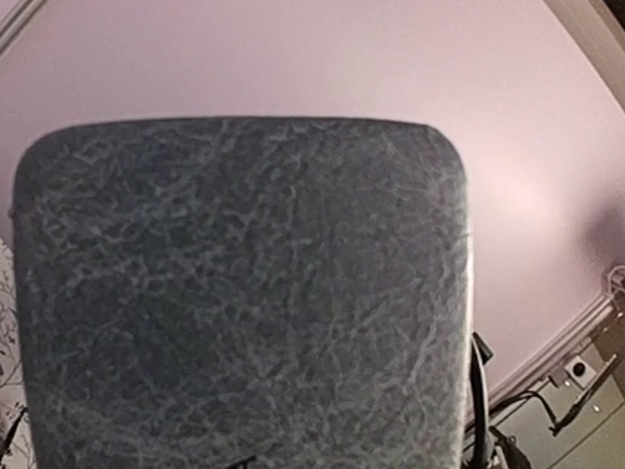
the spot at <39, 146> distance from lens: 6.2 cm.
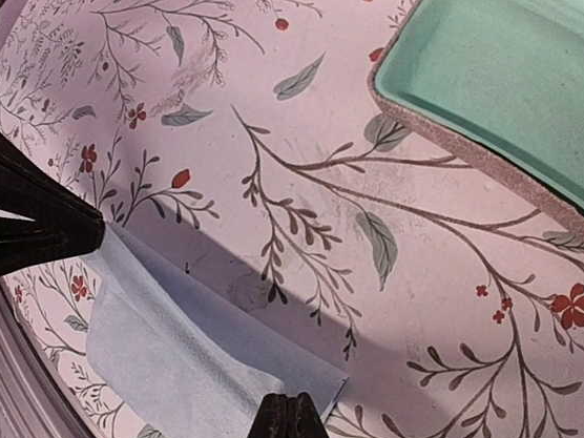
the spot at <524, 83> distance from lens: 10.3 cm.
